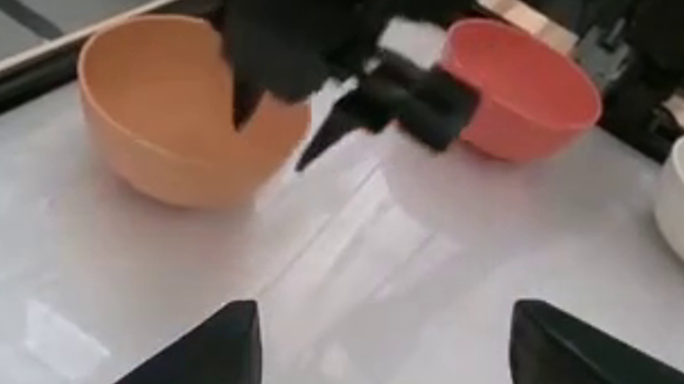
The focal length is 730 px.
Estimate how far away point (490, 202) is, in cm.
62.2
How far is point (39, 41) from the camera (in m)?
1.964
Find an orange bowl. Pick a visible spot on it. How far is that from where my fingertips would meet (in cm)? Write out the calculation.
Where the fingertips would meet: at (386, 337), depth ≈ 11.0 cm
Orange bowl: at (168, 116), depth ≈ 52.6 cm
Forward = object depth - fingertip depth = 52.6 - 11.0 = 41.6 cm
Right of the fingertips ≈ -11.8 cm
Down from the fingertips ≈ -8.6 cm
Total distance = sqrt(forward^2 + right^2 + down^2) = sqrt(41.6^2 + (-11.8)^2 + (-8.6)^2) = 44.1 cm
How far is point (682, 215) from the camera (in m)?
0.601
